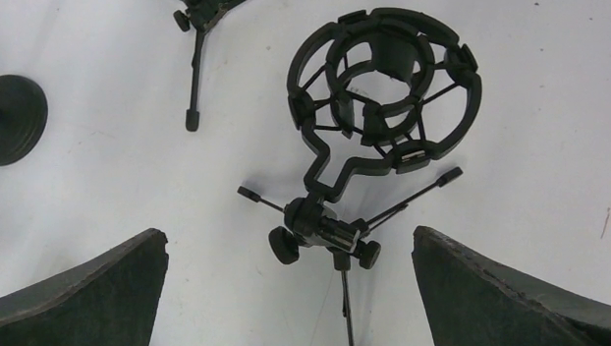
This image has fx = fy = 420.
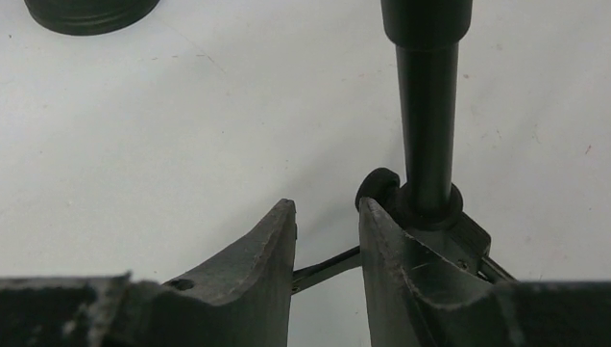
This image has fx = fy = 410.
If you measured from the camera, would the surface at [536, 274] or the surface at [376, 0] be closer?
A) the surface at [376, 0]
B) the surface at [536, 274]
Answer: B) the surface at [536, 274]
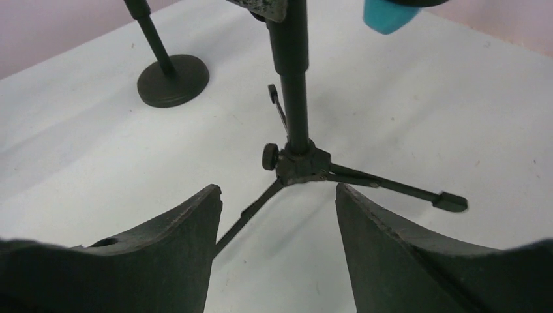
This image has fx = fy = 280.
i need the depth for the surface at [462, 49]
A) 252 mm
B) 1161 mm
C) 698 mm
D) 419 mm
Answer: D) 419 mm
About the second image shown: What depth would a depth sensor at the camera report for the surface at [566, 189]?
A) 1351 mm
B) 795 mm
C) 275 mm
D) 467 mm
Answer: C) 275 mm
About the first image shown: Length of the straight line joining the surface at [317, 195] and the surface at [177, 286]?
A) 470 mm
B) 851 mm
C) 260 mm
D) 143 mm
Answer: C) 260 mm
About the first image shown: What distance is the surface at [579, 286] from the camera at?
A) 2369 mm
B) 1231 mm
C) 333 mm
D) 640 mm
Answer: C) 333 mm
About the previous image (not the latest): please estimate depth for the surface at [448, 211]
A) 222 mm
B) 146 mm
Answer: B) 146 mm
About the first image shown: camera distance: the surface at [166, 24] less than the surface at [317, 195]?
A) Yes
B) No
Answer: B) No
